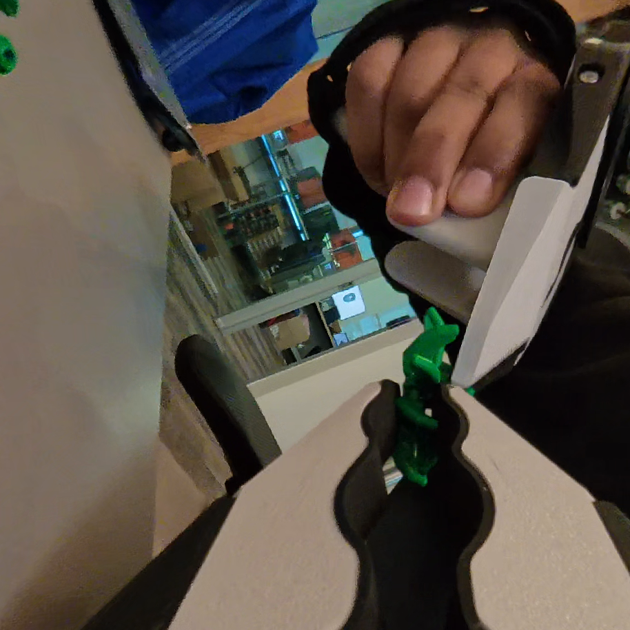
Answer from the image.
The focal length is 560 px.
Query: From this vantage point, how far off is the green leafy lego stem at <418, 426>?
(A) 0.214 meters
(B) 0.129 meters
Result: (B)
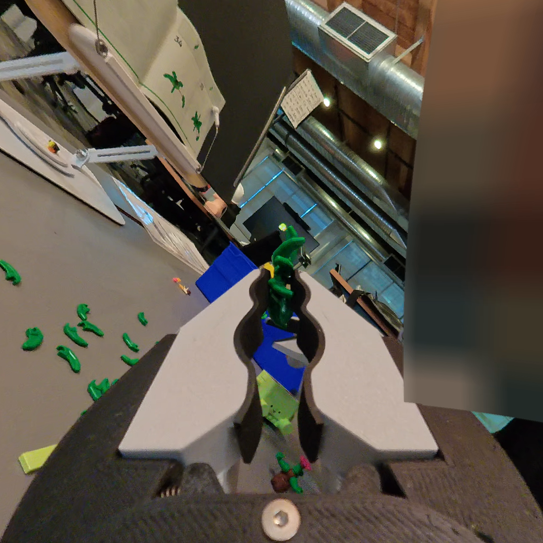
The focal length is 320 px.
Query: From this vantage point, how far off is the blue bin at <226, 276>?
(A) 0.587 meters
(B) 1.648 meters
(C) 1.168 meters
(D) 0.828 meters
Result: (A)
